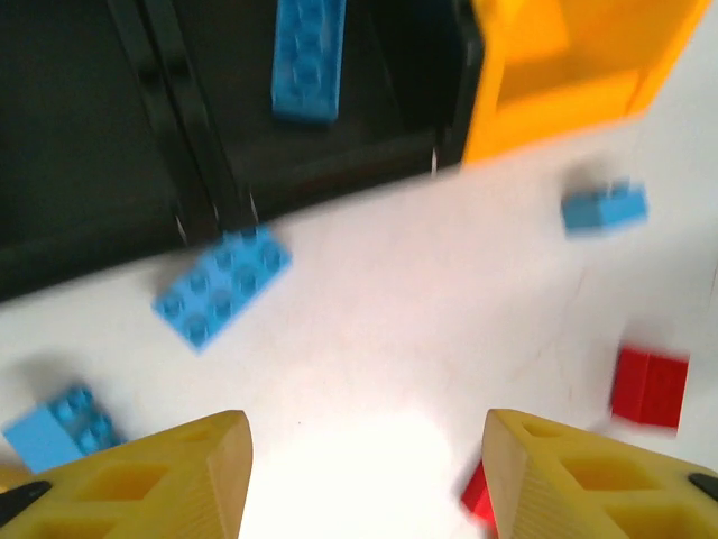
Laying a cloth over one half of the frame, left or right, which half leaves the part of the black bin at <79, 170> uncovered?
A) right
B) left
A)
Would the test x < width / 2 evaluate to true for the black bin at <79, 170>?
A) no
B) yes
B)
